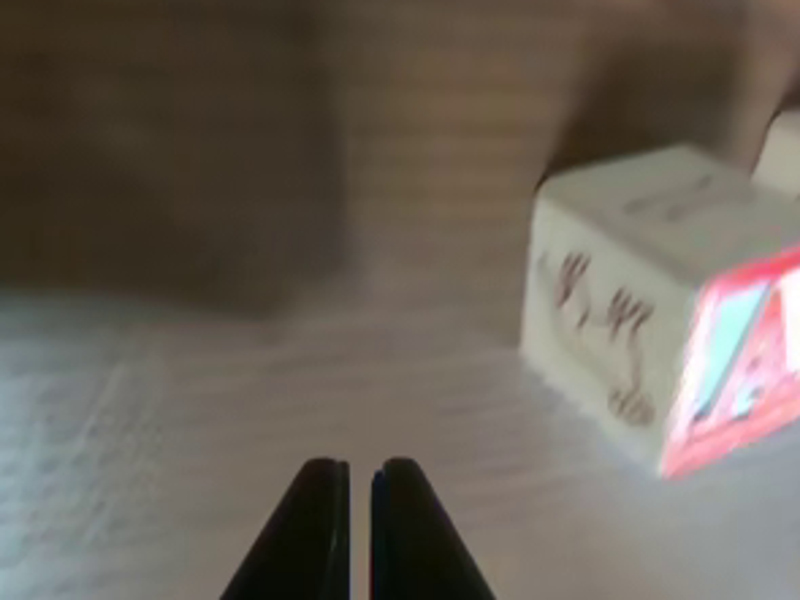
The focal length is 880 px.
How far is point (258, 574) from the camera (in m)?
0.067
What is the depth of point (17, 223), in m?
0.090
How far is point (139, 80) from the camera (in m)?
0.090
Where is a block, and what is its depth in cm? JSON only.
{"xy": [692, 275], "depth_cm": 10.2}
